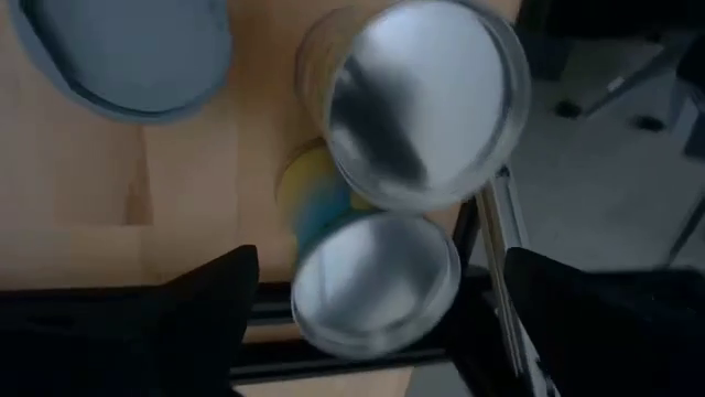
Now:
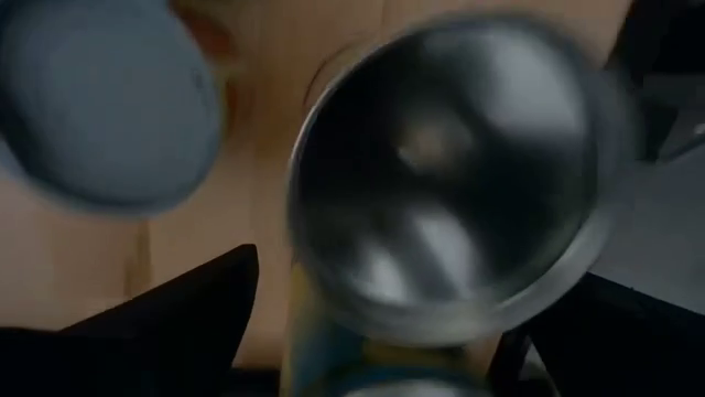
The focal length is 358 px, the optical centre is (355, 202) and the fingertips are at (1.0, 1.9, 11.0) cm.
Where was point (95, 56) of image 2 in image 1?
out of view
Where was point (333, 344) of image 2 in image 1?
[329, 208]
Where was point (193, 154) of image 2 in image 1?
[208, 71]
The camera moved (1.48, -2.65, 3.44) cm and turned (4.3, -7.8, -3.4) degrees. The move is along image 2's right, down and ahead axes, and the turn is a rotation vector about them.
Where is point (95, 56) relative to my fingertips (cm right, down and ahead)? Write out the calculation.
Same point in image 1: out of view, so can't triangulate
Estimated depth ≈ 9.3 cm
Right of the camera = (x − centre x) × depth ÷ focal length = (95 − 355) × 9.3 ÷ 358 = -6.8 cm
Down from the camera = (y − centre y) × depth ÷ focal length = (56 − 202) × 9.3 ÷ 358 = -3.8 cm
From the fingertips = (right, down, depth) − fingertips = (-6.8, -3.8, 9.3) − (1.0, 1.9, 11.0) = (-7.8, -5.7, -1.7) cm
Between the fingers? no
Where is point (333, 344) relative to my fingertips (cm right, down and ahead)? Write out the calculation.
Same point in image 1: (329, 208)
Lens distortion: small
Without the rotation = (329, 208) rotated by (-4.3, 7.8, 3.4) degrees = (377, 235)
Parallax in y = 235 − 344 = -109 px
Pixels from centre = 235 − 202 = 33 px
Depth = (focal length × move down − pixels from centre × move ahead) ÷ parallax = (358 × (-2.65) − 33 × 3.44) ÷ (-109) = (-948.7 − 113.52) ÷ (-109) = -1062.22 ÷ (-109) = 9.7 cm
Right of the camera = (x − centre x) × depth ÷ focal length = (333 − 355) × 9.7 ÷ 358 = -0.6 cm
Down from the camera = (y − centre y) × depth ÷ focal length = (344 − 202) × 9.7 ÷ 358 = 3.8 cm
From the fingertips = (right, down, depth) − fingertips = (-0.6, 3.8, 9.7) − (1.0, 1.9, 11.0) = (-1.6, 1.9, -1.3) cm
Between the fingers? maybe
